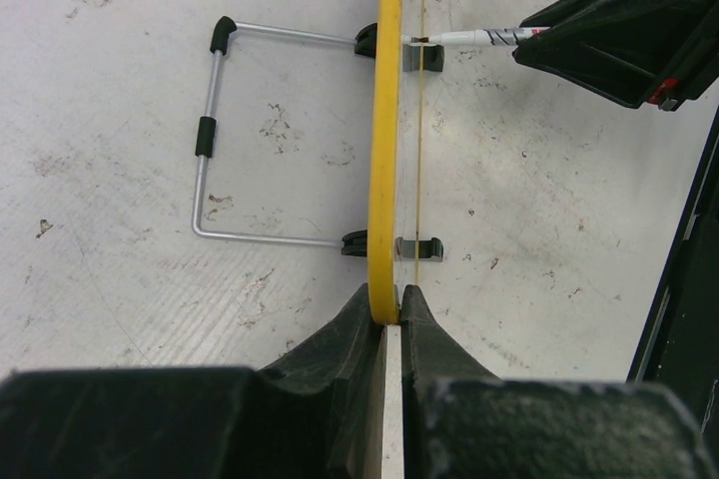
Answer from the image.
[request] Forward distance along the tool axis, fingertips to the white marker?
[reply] 183 millimeters
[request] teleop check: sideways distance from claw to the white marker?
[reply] 57 millimeters to the right
